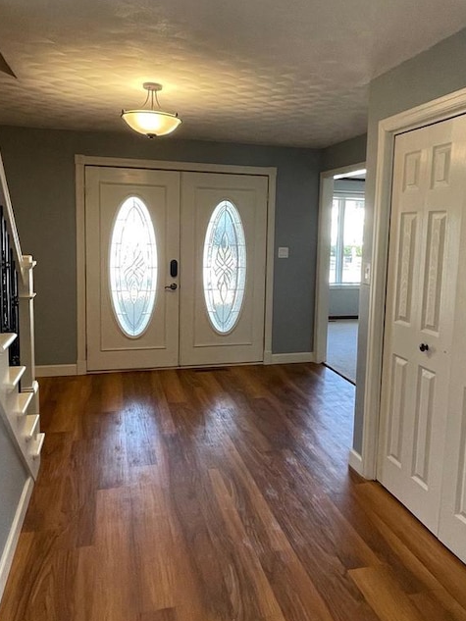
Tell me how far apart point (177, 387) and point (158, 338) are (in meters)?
0.70

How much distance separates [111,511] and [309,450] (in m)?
1.38

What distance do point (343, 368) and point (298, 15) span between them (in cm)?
400

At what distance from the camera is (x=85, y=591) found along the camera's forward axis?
213 centimetres

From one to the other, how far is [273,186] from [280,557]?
383cm

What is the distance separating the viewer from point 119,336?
514 cm

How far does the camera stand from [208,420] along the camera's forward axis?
155 inches

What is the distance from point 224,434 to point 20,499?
4.91 ft

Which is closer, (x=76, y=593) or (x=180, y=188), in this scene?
(x=76, y=593)

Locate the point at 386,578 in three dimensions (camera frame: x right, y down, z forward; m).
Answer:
(0.67, 1.16, 2.20)

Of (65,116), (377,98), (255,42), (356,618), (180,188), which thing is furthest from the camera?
(180,188)

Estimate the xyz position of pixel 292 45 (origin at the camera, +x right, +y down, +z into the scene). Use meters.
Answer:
(0.29, -1.30, 2.35)

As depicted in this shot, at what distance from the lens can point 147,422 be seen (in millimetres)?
3890

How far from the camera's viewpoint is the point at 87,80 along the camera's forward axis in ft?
10.1

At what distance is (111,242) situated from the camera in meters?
4.95

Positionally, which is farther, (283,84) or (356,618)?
(283,84)

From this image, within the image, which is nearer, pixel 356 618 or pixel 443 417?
pixel 356 618

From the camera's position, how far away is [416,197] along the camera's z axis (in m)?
2.51

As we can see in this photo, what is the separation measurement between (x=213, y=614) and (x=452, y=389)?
1404mm

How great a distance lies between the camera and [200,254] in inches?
205

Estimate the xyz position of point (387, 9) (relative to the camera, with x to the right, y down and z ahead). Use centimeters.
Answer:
(63, -123, 193)

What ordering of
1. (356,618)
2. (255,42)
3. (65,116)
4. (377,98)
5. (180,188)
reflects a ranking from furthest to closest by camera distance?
1. (180,188)
2. (65,116)
3. (377,98)
4. (255,42)
5. (356,618)

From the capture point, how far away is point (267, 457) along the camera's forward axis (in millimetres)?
3306
